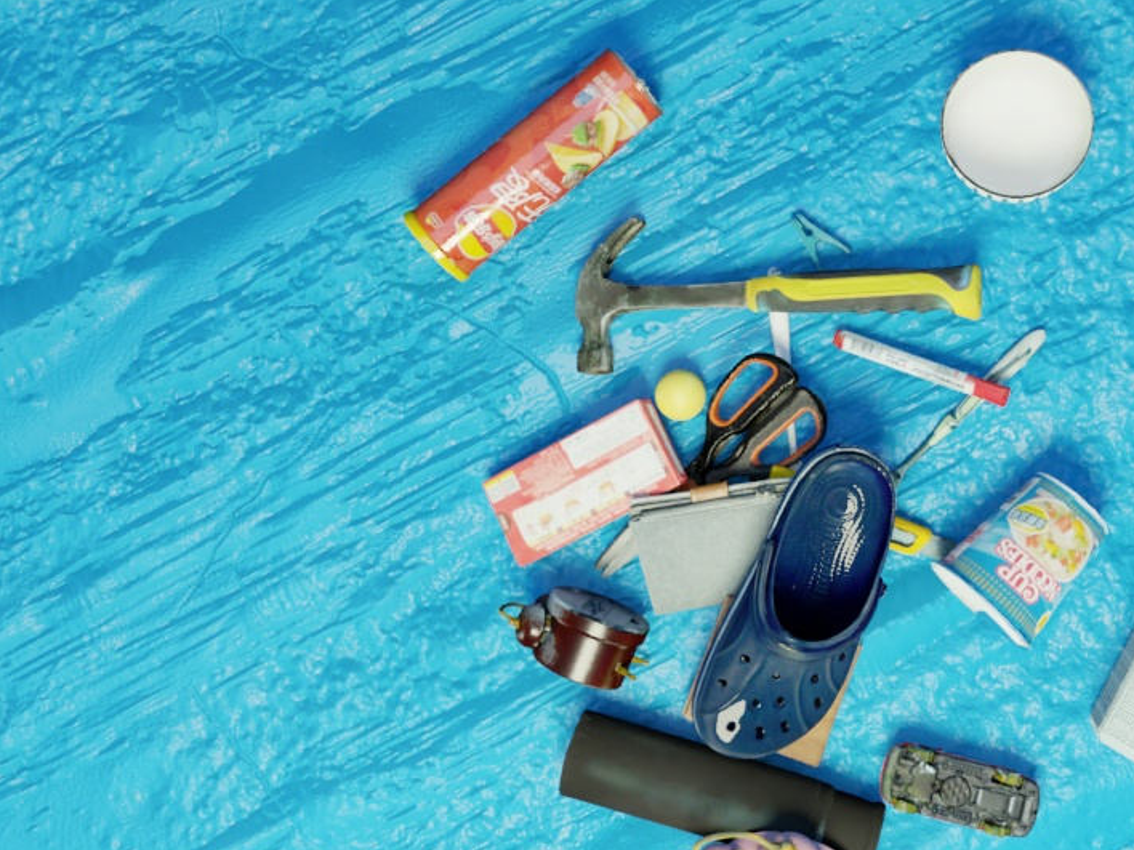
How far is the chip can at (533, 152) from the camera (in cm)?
117.7
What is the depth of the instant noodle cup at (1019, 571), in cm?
110.8
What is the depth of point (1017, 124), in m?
1.114
